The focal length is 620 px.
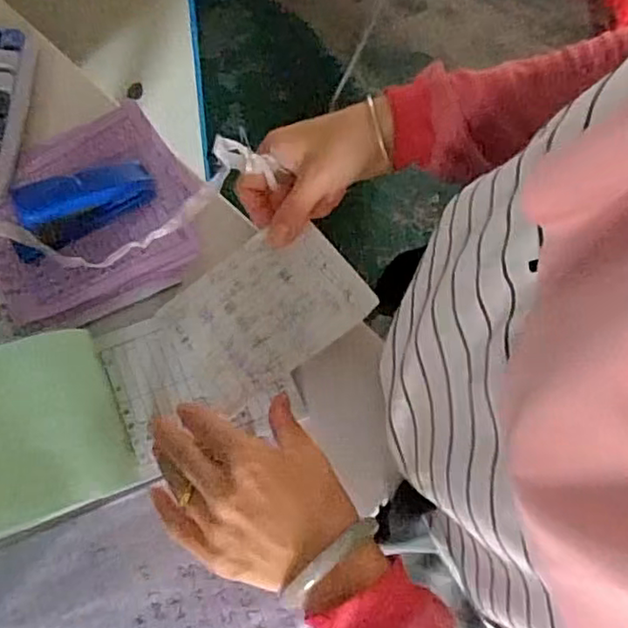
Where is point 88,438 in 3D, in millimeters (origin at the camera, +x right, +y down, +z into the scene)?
(-138, 76, 368)

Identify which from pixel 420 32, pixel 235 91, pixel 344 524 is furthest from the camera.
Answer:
pixel 420 32

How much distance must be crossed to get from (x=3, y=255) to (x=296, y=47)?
4.442 feet

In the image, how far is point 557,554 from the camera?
0.640 feet

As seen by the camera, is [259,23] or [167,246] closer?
[167,246]

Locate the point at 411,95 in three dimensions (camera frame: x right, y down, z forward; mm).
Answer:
(60, -140, 406)

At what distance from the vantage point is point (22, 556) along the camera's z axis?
37.6 cm

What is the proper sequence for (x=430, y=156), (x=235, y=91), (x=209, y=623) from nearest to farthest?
(x=209, y=623) → (x=430, y=156) → (x=235, y=91)

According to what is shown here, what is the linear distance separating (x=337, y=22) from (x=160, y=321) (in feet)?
4.79

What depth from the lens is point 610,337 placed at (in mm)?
183

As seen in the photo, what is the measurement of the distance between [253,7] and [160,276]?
1355 millimetres

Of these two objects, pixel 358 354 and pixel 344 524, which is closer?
pixel 344 524

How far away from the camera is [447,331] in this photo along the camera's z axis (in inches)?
11.91

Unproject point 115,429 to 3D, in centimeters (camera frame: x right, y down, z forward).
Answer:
(-12.6, 7.3, 38.1)

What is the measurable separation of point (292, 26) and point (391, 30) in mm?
264

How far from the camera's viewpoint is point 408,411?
0.33m

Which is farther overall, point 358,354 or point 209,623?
point 358,354

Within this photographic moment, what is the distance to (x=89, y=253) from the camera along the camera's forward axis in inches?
17.34

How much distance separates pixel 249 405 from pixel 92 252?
0.530 feet

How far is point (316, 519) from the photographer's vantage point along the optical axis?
331mm

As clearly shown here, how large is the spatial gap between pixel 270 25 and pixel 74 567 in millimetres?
1505

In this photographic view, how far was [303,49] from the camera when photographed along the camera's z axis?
5.313 feet

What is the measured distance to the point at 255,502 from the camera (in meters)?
0.33
